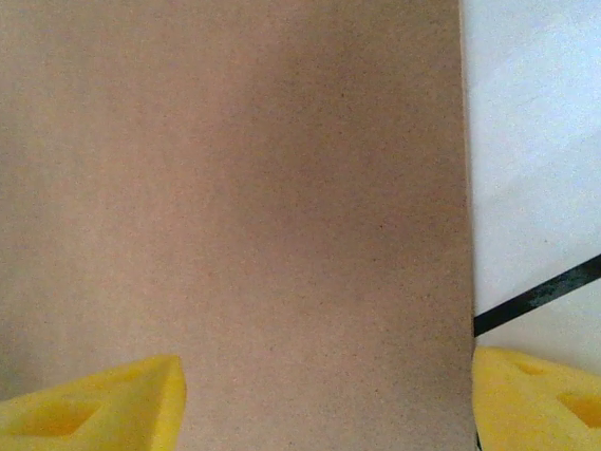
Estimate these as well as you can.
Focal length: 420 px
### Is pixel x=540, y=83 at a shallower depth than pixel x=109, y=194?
Yes

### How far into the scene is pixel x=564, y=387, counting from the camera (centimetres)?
6.9 centimeters

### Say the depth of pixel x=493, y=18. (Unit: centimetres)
9.0 centimeters

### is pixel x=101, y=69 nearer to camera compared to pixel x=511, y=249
No

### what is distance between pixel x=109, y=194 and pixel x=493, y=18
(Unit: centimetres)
16.4 centimeters

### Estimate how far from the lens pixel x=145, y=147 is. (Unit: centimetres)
17.1 centimeters

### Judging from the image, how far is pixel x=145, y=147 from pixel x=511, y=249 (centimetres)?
14.1 centimeters

